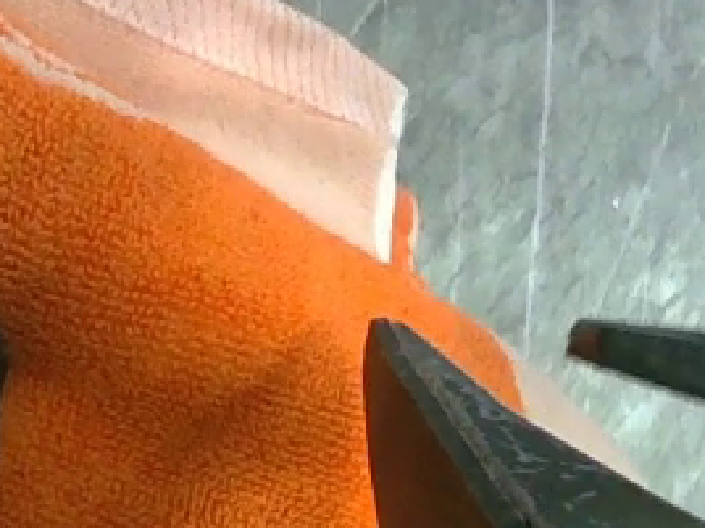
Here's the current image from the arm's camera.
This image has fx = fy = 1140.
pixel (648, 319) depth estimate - 16.3 inches
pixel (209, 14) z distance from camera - 8.2 inches
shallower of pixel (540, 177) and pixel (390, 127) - Pixel (390, 127)
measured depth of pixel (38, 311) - 5.5 inches
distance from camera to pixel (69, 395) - 5.8 inches
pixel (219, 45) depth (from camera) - 8.2 inches
